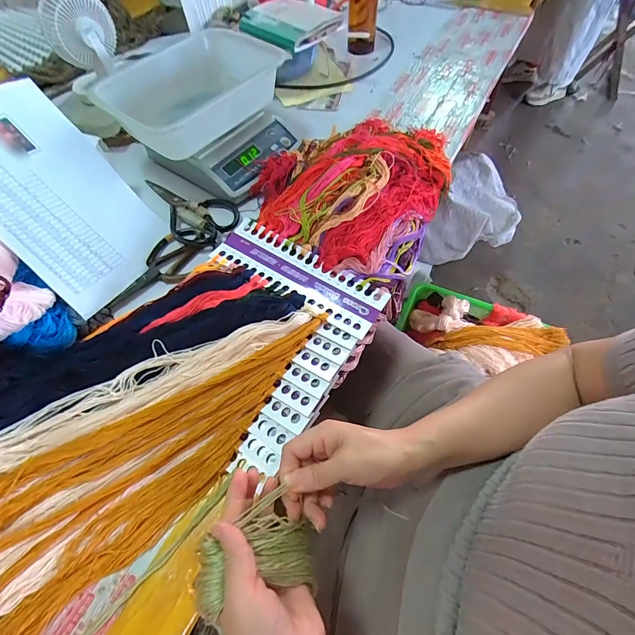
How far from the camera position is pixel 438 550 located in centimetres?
33.4

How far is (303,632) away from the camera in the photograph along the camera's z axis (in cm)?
25.7

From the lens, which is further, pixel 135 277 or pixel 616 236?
pixel 616 236

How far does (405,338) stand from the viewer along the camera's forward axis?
62.4 centimetres

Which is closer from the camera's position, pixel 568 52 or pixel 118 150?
pixel 118 150

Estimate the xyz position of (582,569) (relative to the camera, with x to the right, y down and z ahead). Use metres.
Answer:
(0.146, 0.139, 0.196)

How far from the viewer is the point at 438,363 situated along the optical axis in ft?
1.818

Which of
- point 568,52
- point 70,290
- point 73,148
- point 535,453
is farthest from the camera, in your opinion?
point 568,52

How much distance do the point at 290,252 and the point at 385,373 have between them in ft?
0.851

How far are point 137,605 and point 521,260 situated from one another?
4.677 feet

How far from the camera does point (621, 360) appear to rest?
0.297 m

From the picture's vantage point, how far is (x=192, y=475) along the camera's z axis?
378 millimetres

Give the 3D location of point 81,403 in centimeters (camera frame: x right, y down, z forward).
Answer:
(-25.2, 9.2, 37.9)

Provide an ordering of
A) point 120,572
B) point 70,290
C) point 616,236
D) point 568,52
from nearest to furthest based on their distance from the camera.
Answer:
1. point 120,572
2. point 70,290
3. point 616,236
4. point 568,52

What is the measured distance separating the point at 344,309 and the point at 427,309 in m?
0.719

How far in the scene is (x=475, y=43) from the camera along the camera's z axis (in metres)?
0.868

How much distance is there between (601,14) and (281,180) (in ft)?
6.964

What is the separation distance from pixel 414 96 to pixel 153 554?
881 millimetres

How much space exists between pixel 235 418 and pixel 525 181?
1.655 meters

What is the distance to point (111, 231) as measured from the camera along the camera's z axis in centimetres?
52.7

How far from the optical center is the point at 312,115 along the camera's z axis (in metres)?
0.747

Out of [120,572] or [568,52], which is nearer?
[120,572]

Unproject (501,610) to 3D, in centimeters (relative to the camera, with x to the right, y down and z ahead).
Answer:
(11.4, 18.2, 22.0)
